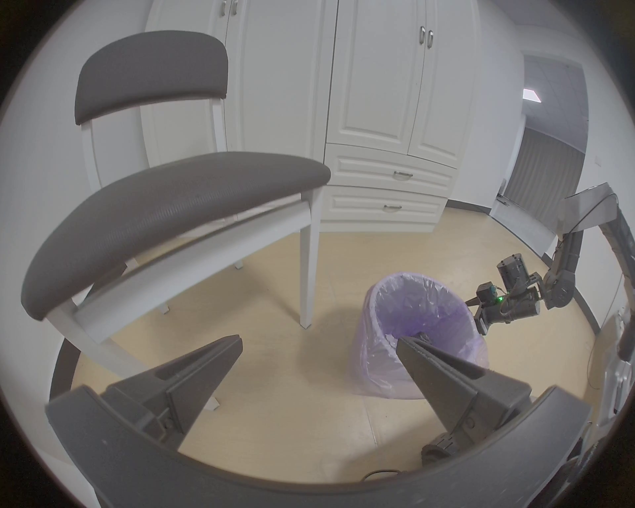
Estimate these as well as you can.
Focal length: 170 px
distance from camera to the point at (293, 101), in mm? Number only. 503
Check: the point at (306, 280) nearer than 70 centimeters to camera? yes
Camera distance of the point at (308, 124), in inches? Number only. 22.3
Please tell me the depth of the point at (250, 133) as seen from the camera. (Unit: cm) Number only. 55.6
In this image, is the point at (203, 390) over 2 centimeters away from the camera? yes
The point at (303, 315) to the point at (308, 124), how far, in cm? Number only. 68.3
